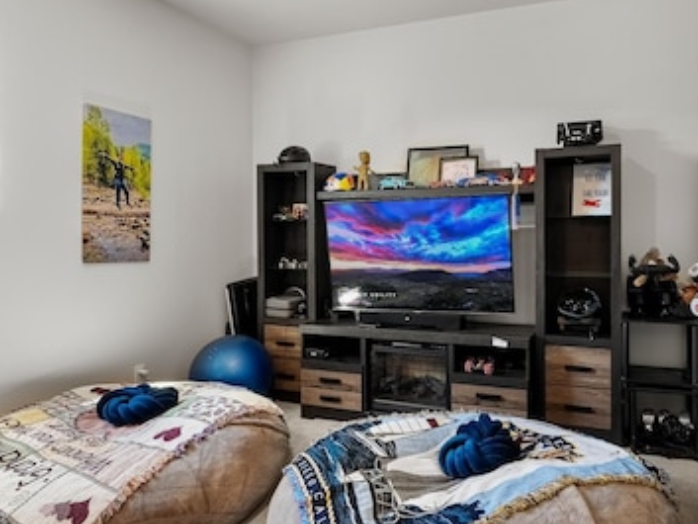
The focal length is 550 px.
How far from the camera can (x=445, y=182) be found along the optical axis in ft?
12.3

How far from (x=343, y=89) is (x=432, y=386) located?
2.40m

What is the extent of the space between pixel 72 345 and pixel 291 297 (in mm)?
1464

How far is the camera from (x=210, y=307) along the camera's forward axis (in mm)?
4494

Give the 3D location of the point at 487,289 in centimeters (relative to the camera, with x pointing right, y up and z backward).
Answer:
(93, -18, -349)

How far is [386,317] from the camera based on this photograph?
390cm

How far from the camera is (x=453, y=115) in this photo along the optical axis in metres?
3.91

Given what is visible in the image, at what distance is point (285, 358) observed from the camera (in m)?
4.33

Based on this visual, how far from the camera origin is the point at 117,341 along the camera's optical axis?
380 centimetres

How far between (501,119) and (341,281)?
64.5 inches

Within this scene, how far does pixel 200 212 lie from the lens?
14.5 feet

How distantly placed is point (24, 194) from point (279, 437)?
1934mm

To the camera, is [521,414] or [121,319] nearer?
[521,414]

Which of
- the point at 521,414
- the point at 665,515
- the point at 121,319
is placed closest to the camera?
the point at 665,515

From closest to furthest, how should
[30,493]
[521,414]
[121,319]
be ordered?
[30,493]
[521,414]
[121,319]

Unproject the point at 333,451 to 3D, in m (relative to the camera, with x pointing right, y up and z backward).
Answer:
(-0.05, -0.79, -2.34)

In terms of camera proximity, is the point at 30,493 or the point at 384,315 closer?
the point at 30,493

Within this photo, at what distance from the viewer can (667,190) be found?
3191 mm

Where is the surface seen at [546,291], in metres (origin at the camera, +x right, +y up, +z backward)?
(1.27, -0.19, -3.31)

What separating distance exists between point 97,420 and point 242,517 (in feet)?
2.98

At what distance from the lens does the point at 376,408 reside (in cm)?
377

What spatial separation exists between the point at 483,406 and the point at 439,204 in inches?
52.4

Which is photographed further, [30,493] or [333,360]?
[333,360]
